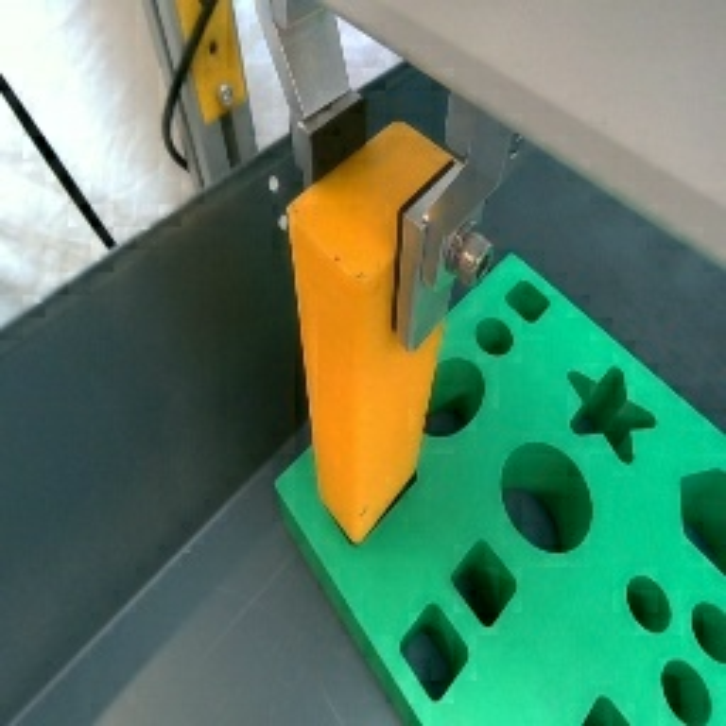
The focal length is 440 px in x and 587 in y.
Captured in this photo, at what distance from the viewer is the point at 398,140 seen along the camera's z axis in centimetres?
14.9

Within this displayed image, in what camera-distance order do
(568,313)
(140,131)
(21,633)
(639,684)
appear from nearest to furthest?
(639,684), (21,633), (140,131), (568,313)

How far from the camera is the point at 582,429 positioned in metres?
0.324

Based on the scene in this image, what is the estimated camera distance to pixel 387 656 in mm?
221

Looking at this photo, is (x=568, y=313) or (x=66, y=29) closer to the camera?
(x=66, y=29)

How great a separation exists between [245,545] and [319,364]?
0.165 metres

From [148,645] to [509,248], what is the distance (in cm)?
36.0

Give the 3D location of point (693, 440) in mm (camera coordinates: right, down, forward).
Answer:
(212, 37, 275)

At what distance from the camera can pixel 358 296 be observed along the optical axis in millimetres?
133

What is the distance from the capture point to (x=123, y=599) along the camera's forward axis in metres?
0.276

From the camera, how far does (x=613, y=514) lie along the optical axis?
253 millimetres

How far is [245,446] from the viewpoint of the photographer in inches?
12.06

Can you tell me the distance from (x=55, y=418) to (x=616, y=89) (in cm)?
24.9

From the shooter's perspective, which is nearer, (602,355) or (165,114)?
(165,114)

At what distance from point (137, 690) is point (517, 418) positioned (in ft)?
0.857

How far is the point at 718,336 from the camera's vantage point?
31.5 cm

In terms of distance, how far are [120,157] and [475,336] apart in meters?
0.257

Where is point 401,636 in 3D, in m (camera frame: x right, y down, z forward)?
(0.024, 0.105, 0.225)

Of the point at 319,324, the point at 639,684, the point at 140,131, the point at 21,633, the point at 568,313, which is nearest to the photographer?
the point at 319,324

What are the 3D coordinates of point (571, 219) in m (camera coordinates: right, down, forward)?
(0.181, -0.090, 0.367)

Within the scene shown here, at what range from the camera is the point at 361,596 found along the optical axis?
0.768ft

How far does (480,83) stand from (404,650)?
0.248 metres

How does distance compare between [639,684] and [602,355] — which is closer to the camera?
[639,684]
